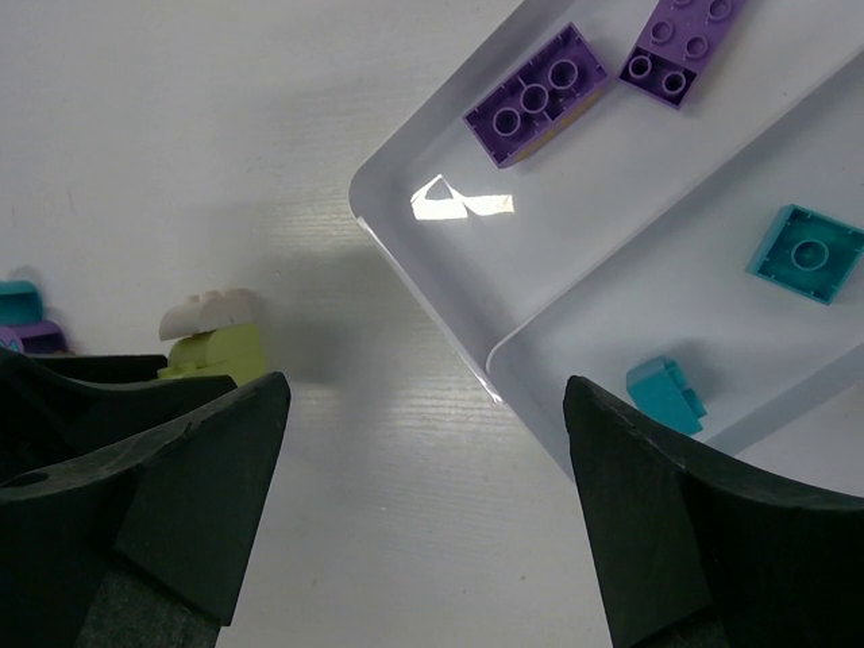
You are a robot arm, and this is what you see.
the lime green lego near 226,351 distance from viewpoint: 314 mm
tool tip to the tray near 496,249 along axis: 127 mm
sideways move to the lime green lego near 226,351: Left by 124 mm
required lateral move for the tray near 496,249: Right
